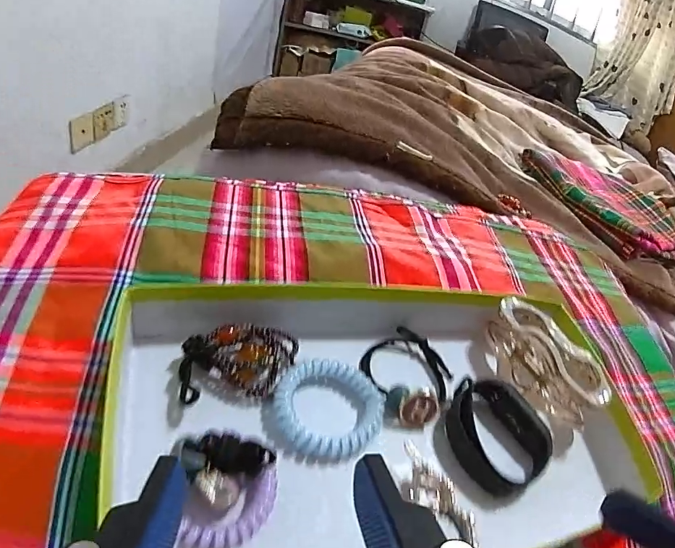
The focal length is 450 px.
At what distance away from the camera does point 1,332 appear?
191 millimetres

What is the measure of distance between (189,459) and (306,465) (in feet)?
0.18

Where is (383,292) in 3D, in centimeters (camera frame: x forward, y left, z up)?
(24.6, -2.5, -1.0)

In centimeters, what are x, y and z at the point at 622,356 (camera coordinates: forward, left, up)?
(32.0, -24.7, -5.7)

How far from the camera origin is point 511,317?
0.26 meters

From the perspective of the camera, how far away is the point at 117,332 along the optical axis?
177mm

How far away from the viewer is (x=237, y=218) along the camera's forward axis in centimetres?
31.2

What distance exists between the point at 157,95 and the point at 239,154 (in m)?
1.01

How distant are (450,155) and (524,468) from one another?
0.42 m

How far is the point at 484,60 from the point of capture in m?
1.99

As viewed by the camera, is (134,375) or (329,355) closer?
(134,375)

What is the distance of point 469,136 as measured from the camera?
65.9 centimetres

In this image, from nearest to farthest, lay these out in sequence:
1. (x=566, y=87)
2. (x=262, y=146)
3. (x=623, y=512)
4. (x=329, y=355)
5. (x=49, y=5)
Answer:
(x=623, y=512) → (x=329, y=355) → (x=262, y=146) → (x=49, y=5) → (x=566, y=87)

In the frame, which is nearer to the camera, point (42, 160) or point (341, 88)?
point (341, 88)

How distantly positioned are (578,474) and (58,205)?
0.39 m

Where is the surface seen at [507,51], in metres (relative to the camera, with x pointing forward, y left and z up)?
(1.944, -0.886, 1.145)

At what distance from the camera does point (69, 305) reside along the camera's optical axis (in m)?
0.22

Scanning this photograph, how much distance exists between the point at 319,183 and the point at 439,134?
0.698 feet

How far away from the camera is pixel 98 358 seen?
0.645 feet

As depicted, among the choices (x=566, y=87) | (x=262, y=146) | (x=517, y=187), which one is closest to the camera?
(x=262, y=146)

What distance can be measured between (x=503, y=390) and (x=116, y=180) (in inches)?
12.62

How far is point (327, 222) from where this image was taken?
0.33m

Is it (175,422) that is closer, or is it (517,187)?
(175,422)
